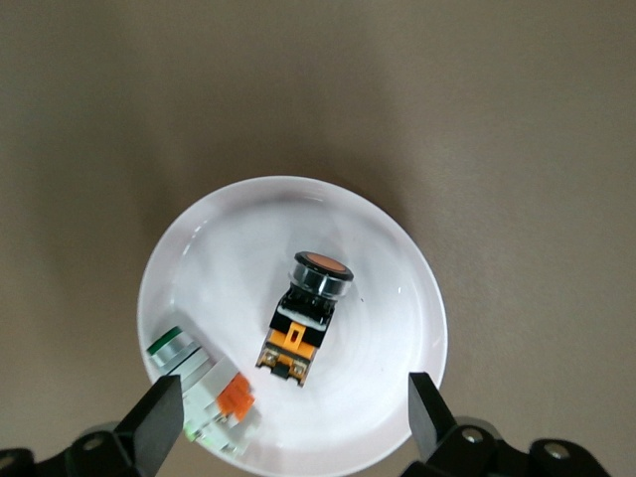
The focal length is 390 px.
Question: Find a switch and give the pixel. If it isn't there, say "NOT_FOUND".
Answer: 306,320

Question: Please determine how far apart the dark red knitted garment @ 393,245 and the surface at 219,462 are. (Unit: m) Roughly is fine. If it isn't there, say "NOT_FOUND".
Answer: NOT_FOUND

Question: Work out how far the surface at 535,161 is from the camera's viewpoint. (Unit: m) Roughly is fine.
Answer: Depth: 0.21 meters.

Question: what is distance of the surface at 599,93 to the camera
(Unit: m) Roughly is fine.
Answer: The depth is 0.20 meters.

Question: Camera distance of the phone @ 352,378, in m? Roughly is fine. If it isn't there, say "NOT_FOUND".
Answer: NOT_FOUND

